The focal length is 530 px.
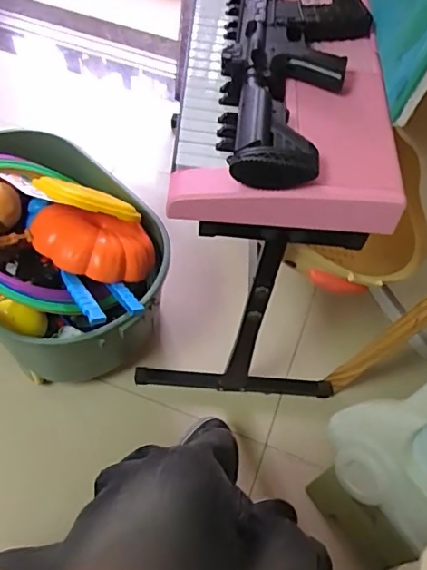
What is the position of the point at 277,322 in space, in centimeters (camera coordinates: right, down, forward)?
(14.1, 8.3, 116.7)

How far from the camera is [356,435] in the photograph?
800 mm

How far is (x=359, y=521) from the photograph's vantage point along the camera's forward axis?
3.015ft

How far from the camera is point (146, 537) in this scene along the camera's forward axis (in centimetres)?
41.1

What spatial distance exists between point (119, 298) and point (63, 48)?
1.006 metres

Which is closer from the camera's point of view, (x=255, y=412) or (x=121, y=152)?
(x=255, y=412)

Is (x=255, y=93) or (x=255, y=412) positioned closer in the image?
(x=255, y=93)

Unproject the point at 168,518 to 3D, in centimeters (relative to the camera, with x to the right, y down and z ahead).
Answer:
(-3.7, 18.9, 42.0)

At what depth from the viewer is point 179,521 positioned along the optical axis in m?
0.422

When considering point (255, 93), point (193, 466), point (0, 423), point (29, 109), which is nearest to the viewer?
point (193, 466)

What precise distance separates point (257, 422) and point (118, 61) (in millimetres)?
1114

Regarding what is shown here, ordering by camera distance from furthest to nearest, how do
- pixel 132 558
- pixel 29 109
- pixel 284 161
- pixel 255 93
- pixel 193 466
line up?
pixel 29 109, pixel 255 93, pixel 284 161, pixel 193 466, pixel 132 558

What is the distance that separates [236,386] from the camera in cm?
106.3

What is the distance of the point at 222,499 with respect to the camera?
0.439 metres

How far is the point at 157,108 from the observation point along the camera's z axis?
1513 millimetres

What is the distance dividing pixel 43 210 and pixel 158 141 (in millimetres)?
648

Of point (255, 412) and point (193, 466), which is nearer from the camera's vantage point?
point (193, 466)

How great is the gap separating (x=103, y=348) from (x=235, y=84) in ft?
1.853

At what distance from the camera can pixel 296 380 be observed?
107.4 cm

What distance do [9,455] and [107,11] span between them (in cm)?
135.0

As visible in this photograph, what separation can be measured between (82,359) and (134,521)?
1.999 ft

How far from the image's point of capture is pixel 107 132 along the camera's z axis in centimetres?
152.0

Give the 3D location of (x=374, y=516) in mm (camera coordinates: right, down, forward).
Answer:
(275, 396, 904)
